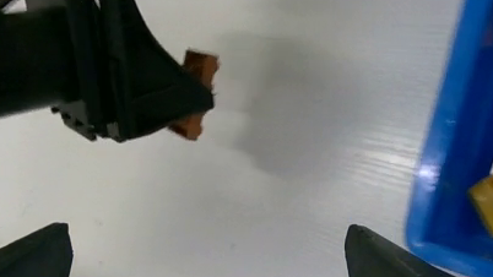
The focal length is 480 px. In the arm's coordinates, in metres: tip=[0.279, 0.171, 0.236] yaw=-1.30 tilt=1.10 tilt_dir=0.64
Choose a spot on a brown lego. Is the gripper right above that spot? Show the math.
Brown lego: pixel (202, 64)
Where the gripper would land: (403, 232)
Error right in the picture ~ -0.113 m
Error up in the picture ~ 0.117 m
Picture right, in the arm's axes = (cos(yaw), sin(yaw)) = (cos(-1.30), sin(-1.30)) = (0.267, -0.964)
Picture up, in the arm's axes = (-sin(yaw), cos(yaw)) = (0.964, 0.267)
Move = error right * picture right + error up * picture up = -0.113 * (0.267, -0.964) + 0.117 * (0.964, 0.267) = (0.083, 0.140) m
Target = tip + move = (0.279, 0.171) + (0.083, 0.140) = (0.362, 0.311) m
Length of the move = sqrt(0.083**2 + 0.140**2) = 0.163 m
Lined up (within 0.02 m)? 0.163 >= 0.02, so no
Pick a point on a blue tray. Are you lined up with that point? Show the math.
Blue tray: pixel (491, 117)
Where the gripper would land: (403, 232)
Error right in the picture ~ 0.057 m
Error up in the picture ~ 0.071 m
Picture right, in the arm's axes = (cos(yaw), sin(yaw)) = (cos(-1.30), sin(-1.30)) = (0.267, -0.964)
Picture up, in the arm's axes = (-sin(yaw), cos(yaw)) = (0.964, 0.267)
Move = error right * picture right + error up * picture up = 0.057 * (0.267, -0.964) + 0.071 * (0.964, 0.267) = (0.084, -0.036) m
Target = tip + move = (0.279, 0.171) + (0.084, -0.036) = (0.363, 0.135) m
Length of the move = sqrt(0.084**2 + (-0.036)**2) = 0.091 m
Lined up (within 0.02 m)? 0.091 >= 0.02, so no
